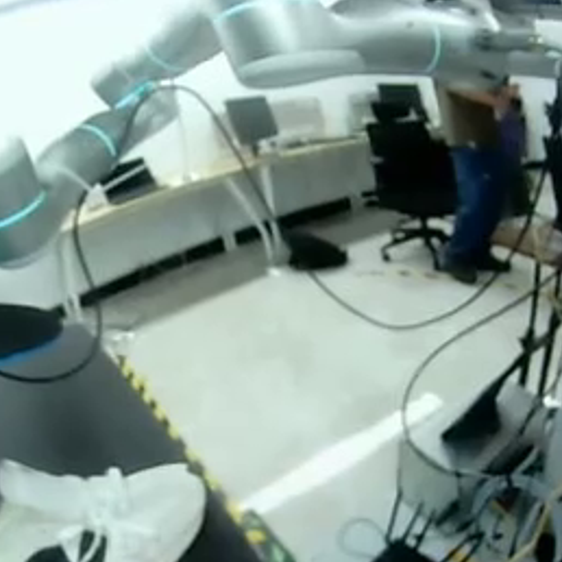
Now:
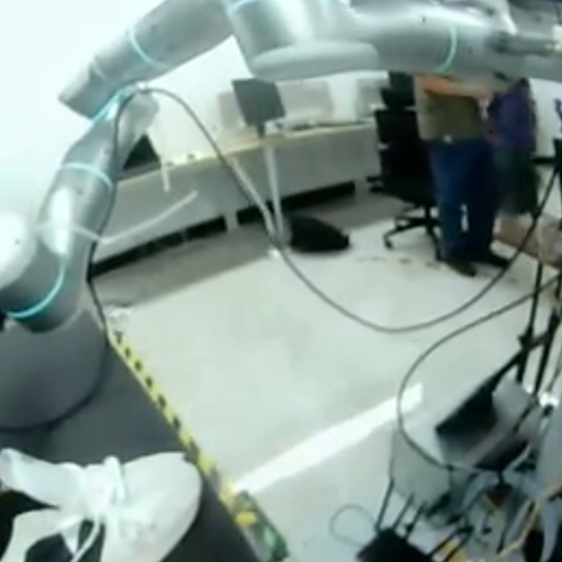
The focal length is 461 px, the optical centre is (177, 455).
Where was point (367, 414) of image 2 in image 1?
[373, 429]
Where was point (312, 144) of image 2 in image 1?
[306, 161]
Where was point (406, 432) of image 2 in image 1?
[412, 441]
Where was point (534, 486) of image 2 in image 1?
[543, 488]
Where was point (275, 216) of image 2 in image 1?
[273, 235]
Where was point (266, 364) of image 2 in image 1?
[269, 382]
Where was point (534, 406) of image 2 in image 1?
[539, 408]
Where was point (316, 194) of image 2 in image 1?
[313, 211]
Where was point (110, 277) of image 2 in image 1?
[111, 302]
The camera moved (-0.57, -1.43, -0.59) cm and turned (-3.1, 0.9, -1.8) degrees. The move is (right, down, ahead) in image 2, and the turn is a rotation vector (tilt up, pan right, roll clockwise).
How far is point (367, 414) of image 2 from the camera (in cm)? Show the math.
Match in image 1: (373, 429)
Lens distortion: too large to triangulate
Depth ≈ 163.4 cm
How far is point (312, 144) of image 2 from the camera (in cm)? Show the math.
Match in image 1: (306, 161)
Lens distortion: too large to triangulate
Depth ≈ 313.9 cm
